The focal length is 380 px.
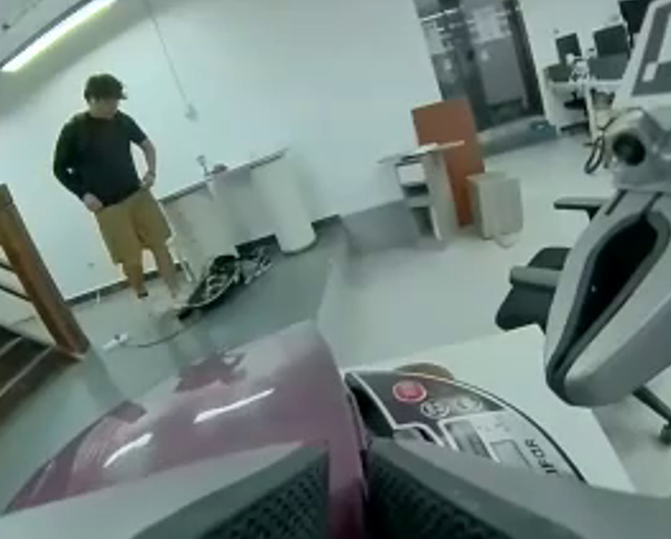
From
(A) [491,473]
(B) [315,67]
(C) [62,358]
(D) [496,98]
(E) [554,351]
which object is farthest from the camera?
(D) [496,98]

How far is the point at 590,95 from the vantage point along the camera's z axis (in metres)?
3.481

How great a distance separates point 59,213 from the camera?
3303mm

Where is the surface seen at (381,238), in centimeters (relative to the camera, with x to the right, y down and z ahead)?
(36.7, -24.4, 303.1)

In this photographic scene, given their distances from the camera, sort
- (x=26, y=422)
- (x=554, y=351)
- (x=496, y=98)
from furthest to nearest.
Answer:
(x=496, y=98) > (x=26, y=422) > (x=554, y=351)

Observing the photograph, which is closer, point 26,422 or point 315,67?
point 26,422

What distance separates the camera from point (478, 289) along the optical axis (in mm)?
2065

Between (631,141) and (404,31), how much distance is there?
2942 mm

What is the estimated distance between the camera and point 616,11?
3826mm

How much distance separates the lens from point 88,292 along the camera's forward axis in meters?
3.654

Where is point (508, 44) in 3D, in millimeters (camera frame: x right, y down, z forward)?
(2332, -3018, 4435)

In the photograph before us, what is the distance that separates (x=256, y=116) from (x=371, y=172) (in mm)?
1013

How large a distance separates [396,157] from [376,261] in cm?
78.5

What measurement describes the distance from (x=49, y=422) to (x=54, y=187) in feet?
8.220

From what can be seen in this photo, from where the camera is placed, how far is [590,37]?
404.4 centimetres

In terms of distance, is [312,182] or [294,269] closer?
[294,269]

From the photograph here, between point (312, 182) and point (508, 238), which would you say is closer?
point (508, 238)

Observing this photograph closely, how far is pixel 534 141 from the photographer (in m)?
4.503

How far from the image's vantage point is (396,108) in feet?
9.079

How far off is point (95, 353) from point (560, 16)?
619.0 centimetres

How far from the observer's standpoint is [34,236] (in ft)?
11.237

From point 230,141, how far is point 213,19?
980 millimetres

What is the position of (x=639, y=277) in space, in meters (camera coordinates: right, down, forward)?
(0.128, 0.004, 0.137)
